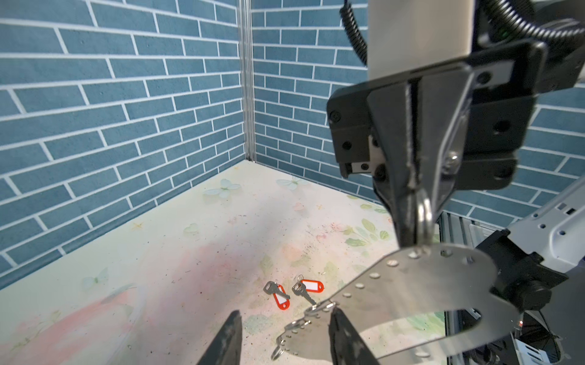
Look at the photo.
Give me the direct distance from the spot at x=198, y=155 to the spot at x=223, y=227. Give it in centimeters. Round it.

29 cm

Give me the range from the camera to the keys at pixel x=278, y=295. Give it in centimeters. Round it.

39 cm

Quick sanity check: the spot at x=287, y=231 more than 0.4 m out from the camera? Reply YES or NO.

YES

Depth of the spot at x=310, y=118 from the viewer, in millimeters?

707 mm

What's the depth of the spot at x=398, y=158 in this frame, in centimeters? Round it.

8 cm

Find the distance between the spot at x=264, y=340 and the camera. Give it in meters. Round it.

0.33 m

